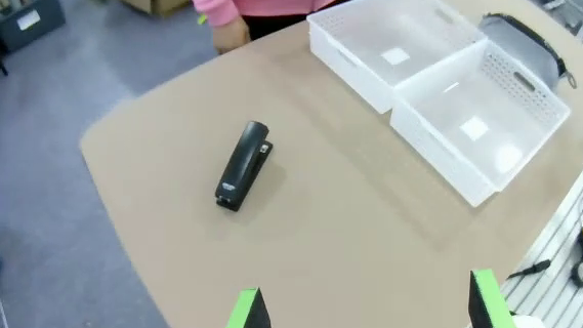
Prompt: After rotating the picture half a turn, is the grey pouch @ (519, 41) on the right or left of the black stapler @ (251, 153)?
Response: Left.

Prompt: Is the strip of image to the left of the grey pouch @ (519, 41) wider than the strip to its right?
Response: Yes.

